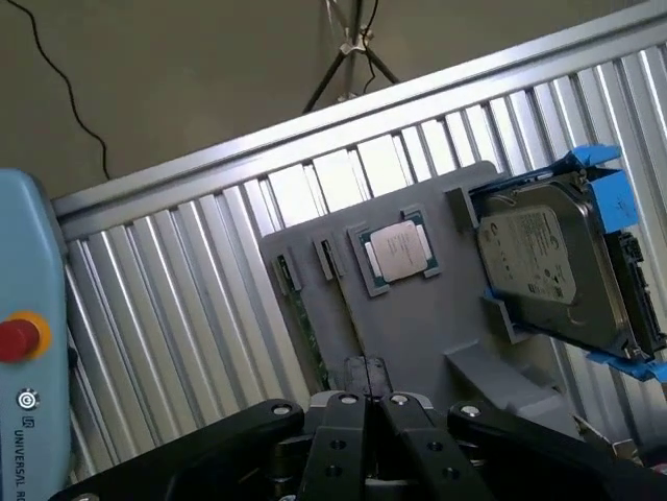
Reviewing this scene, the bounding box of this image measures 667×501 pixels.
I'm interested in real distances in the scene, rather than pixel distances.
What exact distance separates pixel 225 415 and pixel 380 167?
253 millimetres

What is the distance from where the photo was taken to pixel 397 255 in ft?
1.081

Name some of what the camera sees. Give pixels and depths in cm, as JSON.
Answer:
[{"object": "grey holder", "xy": [412, 325], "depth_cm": 34.6}, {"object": "teach pendant", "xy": [26, 346], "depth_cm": 29.2}, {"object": "ram", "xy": [303, 327], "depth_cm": 32.5}, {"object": "processor", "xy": [401, 252], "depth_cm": 33.0}]

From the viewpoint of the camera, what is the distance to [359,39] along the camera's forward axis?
2.637ft

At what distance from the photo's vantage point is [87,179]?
120.6 centimetres

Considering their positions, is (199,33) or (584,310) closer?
(584,310)

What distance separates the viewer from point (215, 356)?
0.354 m

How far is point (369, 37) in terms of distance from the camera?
81.8 cm

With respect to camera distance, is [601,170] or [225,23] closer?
[601,170]

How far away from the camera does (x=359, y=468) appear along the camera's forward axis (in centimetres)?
7.6

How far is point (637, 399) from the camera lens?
14.31 inches

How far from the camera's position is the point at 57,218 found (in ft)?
1.150

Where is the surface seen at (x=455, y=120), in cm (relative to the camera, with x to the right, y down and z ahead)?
(10.6, -11.5, 35.0)

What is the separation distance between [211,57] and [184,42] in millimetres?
91

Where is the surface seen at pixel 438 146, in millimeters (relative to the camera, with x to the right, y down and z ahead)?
(90, -93, 350)

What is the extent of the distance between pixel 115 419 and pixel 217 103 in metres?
1.044

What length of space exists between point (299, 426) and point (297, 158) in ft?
0.909

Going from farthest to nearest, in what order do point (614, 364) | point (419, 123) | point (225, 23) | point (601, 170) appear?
point (225, 23) > point (419, 123) > point (614, 364) > point (601, 170)
